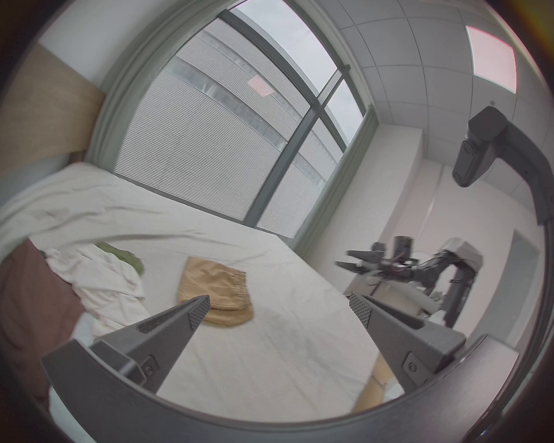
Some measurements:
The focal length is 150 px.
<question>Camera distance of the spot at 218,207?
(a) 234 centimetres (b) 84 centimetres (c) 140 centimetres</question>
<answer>(c)</answer>
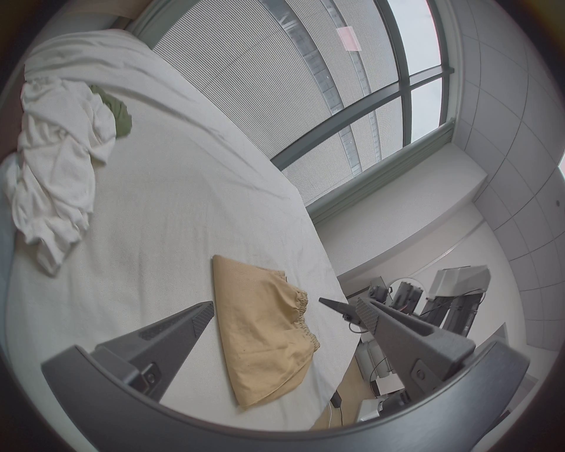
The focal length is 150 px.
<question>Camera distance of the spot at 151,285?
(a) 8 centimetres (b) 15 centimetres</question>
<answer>(b)</answer>
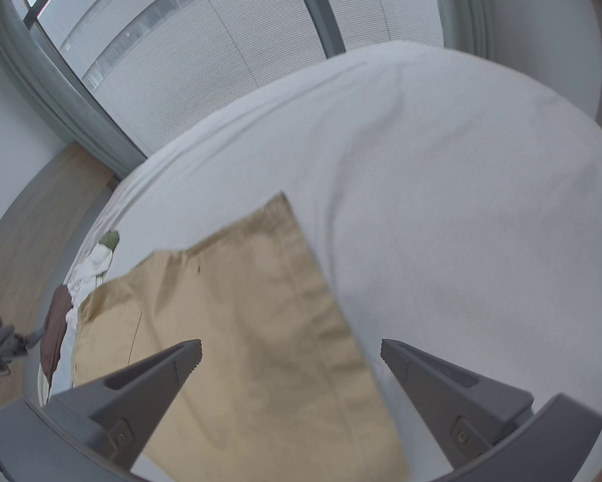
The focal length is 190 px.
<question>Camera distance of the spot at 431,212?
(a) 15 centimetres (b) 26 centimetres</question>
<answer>(a)</answer>
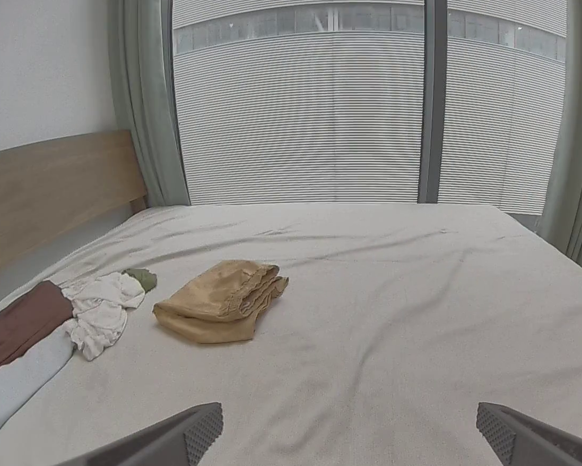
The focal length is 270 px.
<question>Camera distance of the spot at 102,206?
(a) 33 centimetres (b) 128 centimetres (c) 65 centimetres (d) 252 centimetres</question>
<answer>(b)</answer>
